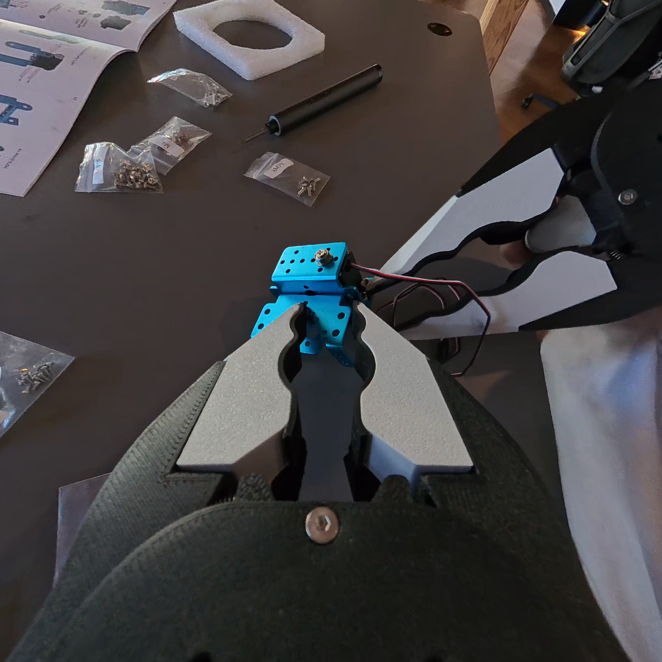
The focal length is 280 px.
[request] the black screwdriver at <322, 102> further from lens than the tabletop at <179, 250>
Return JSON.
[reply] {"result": true}
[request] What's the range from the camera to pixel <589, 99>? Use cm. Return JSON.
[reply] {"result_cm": 11.8}
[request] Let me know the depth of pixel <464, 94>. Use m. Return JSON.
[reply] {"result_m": 0.331}
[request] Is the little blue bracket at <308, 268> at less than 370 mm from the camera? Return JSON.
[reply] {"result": true}
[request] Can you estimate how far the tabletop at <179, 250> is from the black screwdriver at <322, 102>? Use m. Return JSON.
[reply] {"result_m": 0.205}
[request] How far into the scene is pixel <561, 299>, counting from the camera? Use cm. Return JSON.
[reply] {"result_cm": 12.9}
